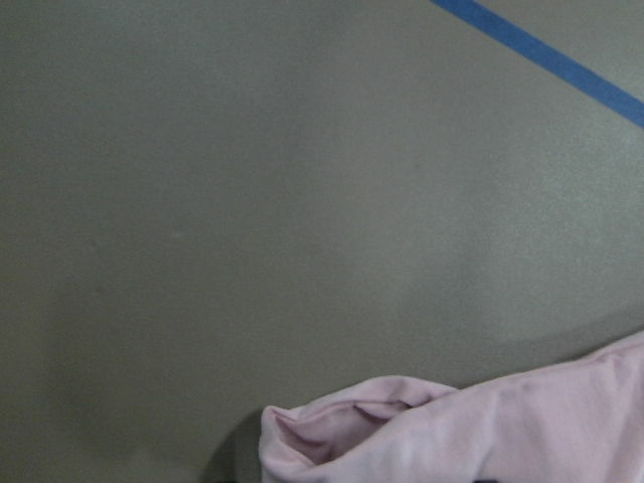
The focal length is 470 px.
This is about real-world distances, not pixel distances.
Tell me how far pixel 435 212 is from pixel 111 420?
137 millimetres

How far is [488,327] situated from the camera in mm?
172

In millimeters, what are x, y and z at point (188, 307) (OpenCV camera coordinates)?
(-48, 23, 167)

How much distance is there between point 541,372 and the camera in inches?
6.63

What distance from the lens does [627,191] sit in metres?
0.183

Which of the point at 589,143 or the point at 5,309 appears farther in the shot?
the point at 589,143

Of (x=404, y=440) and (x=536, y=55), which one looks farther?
(x=536, y=55)

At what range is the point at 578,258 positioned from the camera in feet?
0.585

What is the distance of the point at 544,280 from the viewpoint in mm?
176

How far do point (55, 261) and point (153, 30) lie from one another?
3.73 inches

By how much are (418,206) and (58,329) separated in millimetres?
136

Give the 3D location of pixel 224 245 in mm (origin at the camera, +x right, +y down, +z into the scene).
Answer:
(-36, 0, 171)

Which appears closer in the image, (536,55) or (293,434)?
(293,434)

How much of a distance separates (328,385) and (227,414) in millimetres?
36

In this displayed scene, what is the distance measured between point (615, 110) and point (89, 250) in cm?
21.0

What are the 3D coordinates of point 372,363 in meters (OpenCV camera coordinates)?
(0.018, 0.043, 0.168)

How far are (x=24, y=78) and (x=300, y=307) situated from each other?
0.135 m

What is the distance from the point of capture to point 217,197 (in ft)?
0.569

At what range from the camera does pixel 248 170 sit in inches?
6.92

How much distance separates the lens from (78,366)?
162 millimetres

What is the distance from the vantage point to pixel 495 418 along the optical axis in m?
0.164
